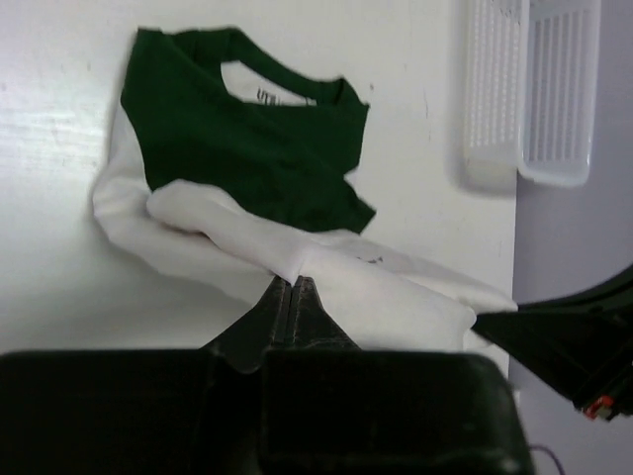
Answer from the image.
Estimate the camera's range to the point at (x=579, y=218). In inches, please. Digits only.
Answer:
26.8
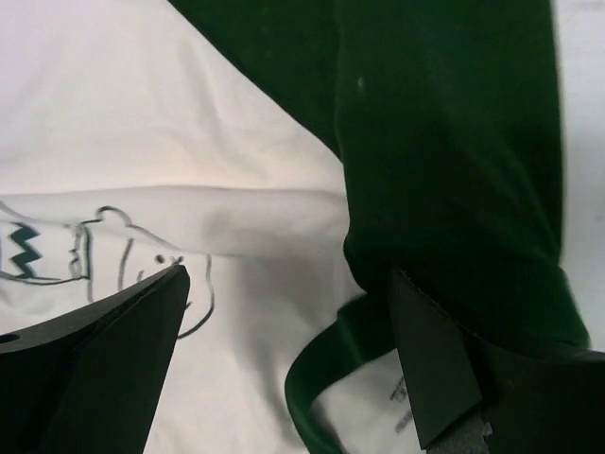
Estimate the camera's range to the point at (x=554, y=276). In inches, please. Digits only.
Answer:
5.6
